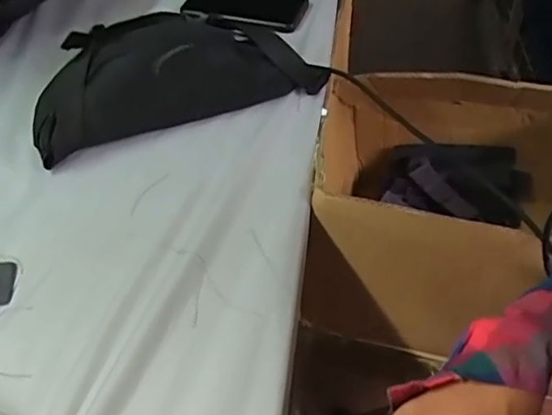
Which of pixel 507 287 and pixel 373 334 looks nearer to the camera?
pixel 507 287

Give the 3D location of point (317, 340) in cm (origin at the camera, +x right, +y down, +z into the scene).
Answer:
(4.9, 15.6, 63.6)

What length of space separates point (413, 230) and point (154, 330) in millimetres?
240

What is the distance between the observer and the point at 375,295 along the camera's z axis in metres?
0.571

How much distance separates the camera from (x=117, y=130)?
58.2 centimetres

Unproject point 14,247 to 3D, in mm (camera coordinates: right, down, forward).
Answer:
(-240, 37, 516)

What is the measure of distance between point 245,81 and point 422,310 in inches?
12.23

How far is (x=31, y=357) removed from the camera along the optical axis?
17.28 inches

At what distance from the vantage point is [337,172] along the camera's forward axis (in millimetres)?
993

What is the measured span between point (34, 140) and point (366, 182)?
0.629 meters

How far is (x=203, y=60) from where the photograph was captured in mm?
586

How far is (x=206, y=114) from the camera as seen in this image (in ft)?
2.007

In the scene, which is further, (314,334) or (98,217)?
(314,334)

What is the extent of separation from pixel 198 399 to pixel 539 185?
0.838 m

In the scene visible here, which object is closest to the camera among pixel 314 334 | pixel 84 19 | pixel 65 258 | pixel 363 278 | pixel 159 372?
pixel 159 372

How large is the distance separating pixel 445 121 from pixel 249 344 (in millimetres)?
671

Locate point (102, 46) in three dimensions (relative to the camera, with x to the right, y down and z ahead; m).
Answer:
(-0.179, -0.166, 0.577)

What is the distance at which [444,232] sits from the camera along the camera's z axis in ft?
1.578

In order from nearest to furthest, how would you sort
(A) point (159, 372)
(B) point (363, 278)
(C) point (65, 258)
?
(A) point (159, 372) → (C) point (65, 258) → (B) point (363, 278)

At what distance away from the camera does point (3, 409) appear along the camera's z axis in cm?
41.6

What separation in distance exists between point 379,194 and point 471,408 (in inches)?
30.42

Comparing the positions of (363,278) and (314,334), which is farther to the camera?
(314,334)

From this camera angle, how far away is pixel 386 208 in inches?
19.22
